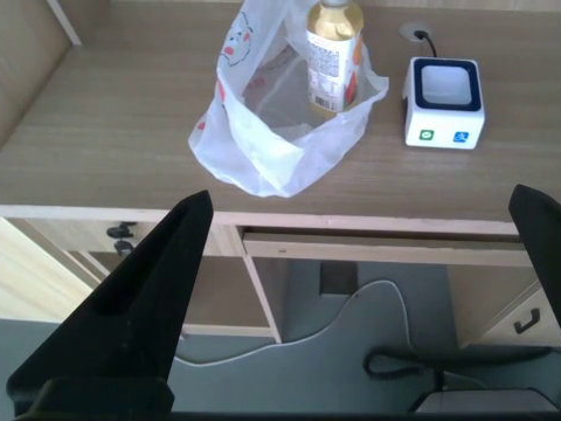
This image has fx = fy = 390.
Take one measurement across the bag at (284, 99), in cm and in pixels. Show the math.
Physical span ≈ 18.9 cm
Endpoints: (217, 65), (360, 137)
Span in pixels = √((360 − 217)² + (137 − 65)²) = 160 px
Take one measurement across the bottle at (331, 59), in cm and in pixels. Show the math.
Physical span ≈ 6.7 cm
Endpoints: (309, 59), (361, 59)
Span in pixels = 361 − 309 = 52 px
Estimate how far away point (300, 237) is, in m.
0.56
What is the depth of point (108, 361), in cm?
7.1
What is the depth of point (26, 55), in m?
0.57
